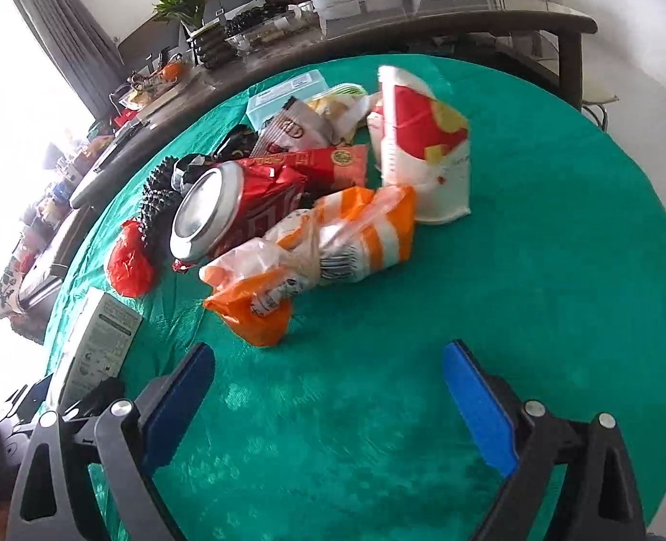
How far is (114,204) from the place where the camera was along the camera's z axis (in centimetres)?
37.4

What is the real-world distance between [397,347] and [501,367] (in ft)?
0.153

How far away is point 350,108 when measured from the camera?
0.169 meters

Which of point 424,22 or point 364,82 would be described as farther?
point 424,22

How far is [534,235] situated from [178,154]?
435 millimetres

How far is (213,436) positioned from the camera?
12.5 centimetres

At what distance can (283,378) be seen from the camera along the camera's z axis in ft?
0.434

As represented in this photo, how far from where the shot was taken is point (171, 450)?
0.070 metres

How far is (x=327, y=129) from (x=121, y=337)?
0.671ft

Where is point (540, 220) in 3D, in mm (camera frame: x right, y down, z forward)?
(111, -26, 129)

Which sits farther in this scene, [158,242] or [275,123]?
[158,242]

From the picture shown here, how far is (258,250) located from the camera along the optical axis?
13.1 cm

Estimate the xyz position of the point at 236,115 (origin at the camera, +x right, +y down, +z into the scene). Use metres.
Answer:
(-0.133, -0.215, 0.356)

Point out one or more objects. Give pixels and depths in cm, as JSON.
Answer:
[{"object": "orange-striped bag", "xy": [317, 248], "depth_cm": 12.8}]

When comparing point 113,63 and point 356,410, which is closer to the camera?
point 356,410

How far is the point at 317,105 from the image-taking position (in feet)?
0.563

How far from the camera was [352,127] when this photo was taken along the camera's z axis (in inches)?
6.92

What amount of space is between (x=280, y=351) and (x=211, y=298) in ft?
0.139
